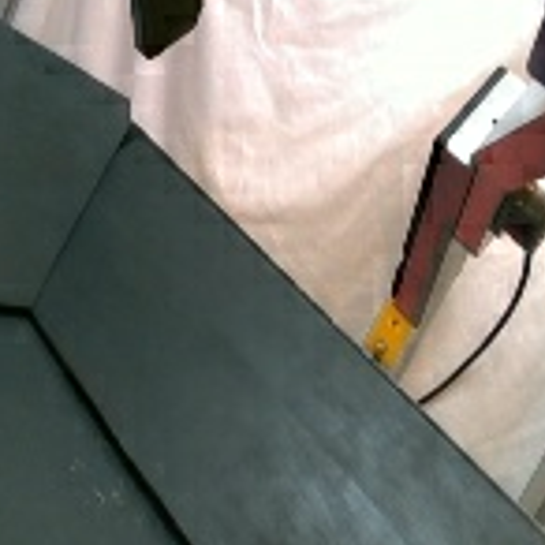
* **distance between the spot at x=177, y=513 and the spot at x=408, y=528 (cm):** 17.5
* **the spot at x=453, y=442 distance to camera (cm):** 49.2
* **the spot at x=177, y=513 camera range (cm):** 44.1
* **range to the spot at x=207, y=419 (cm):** 48.4
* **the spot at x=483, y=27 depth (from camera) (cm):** 62.0
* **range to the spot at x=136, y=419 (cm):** 48.0
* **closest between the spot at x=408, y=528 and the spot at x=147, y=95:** spot at x=408, y=528
